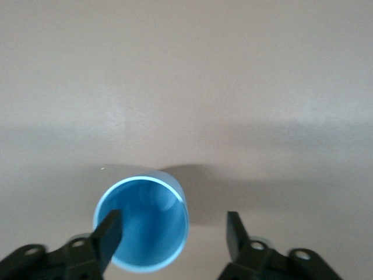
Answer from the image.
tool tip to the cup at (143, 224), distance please 4.2 in away.
